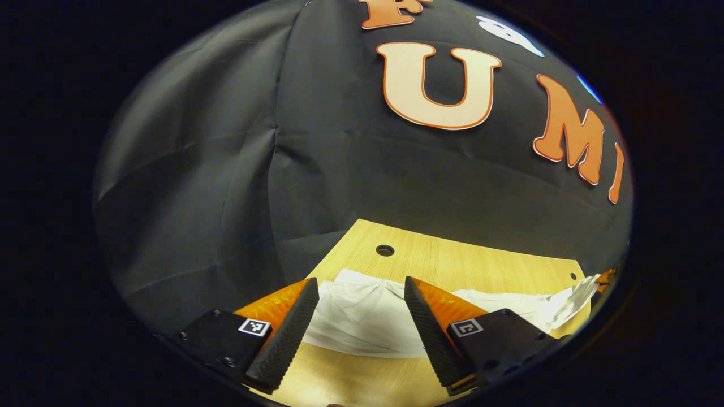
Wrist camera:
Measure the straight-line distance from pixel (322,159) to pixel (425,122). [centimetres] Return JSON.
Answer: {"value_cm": 32}
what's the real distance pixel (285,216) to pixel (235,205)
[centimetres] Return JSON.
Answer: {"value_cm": 19}
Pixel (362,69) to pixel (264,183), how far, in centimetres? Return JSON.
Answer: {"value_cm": 50}
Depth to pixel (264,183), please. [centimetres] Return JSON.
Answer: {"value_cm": 52}
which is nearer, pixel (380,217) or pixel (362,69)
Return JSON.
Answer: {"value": "pixel (362,69)"}
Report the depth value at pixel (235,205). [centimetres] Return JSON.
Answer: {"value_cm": 45}
